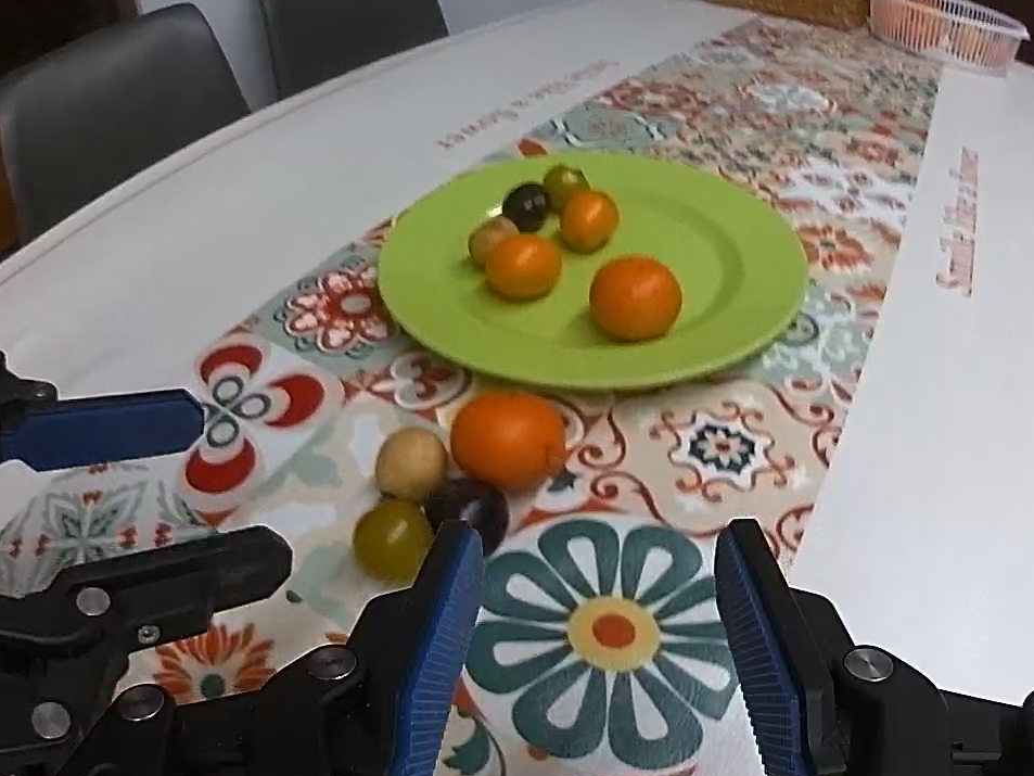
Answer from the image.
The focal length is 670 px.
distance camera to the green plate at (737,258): 349 millimeters
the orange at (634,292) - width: 40 millimeters
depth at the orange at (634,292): 286 millimeters
